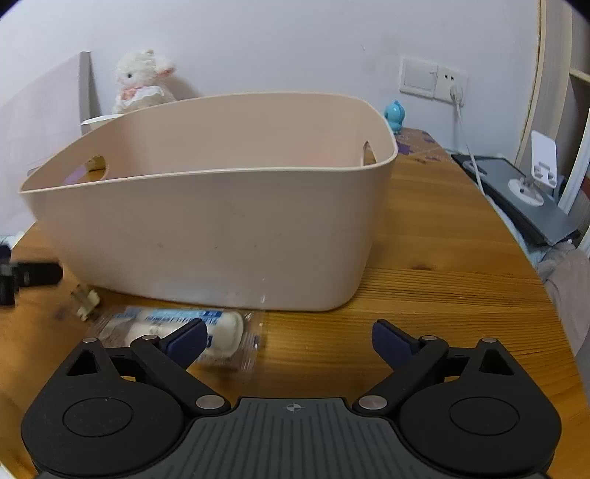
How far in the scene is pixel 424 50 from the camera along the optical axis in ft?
1.40

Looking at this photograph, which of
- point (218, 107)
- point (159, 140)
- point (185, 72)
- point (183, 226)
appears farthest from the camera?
point (185, 72)

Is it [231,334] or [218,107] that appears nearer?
[231,334]

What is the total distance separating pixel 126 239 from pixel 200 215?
5.9 centimetres

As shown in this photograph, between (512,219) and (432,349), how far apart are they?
507 millimetres

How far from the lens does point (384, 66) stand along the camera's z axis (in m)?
0.47

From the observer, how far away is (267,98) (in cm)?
25.9

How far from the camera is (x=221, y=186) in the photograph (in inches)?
4.47

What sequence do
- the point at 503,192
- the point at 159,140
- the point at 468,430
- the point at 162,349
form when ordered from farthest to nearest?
the point at 503,192 → the point at 159,140 → the point at 162,349 → the point at 468,430

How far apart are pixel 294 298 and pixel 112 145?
286 mm

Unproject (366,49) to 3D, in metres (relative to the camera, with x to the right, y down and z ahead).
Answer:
(0.158, -0.455, 0.452)

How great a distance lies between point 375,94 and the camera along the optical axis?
522 millimetres

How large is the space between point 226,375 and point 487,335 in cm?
20.2

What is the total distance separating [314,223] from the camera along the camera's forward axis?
0.424 feet

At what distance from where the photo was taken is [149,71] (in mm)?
419

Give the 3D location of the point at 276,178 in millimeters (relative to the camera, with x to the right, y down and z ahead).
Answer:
(-7, -34, 110)

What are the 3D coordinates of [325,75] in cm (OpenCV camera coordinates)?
(7.1, -40.7, 50.6)

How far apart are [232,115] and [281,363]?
10.18 inches

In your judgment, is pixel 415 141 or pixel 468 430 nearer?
pixel 468 430

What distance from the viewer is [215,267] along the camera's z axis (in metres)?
0.16

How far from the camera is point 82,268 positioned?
0.604 feet

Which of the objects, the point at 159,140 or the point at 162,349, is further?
the point at 159,140

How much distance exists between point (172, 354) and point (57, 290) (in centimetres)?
24.2
